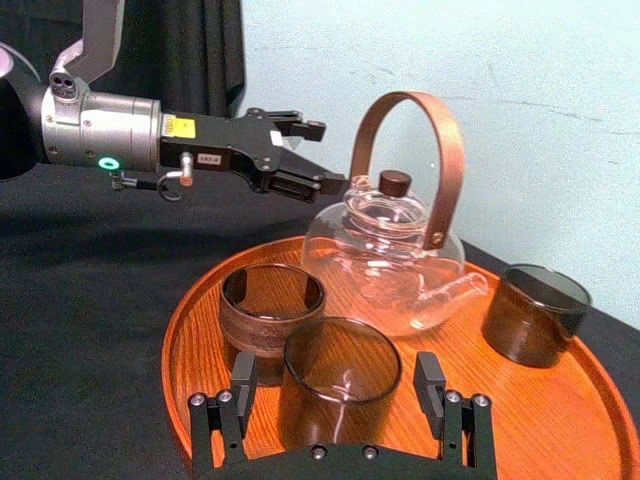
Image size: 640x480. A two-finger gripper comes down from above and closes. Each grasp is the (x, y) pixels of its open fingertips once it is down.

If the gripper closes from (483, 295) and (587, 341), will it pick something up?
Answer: Yes

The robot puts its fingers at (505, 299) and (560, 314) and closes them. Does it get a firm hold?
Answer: No

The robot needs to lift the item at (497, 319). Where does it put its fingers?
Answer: [[480, 295], [591, 341]]

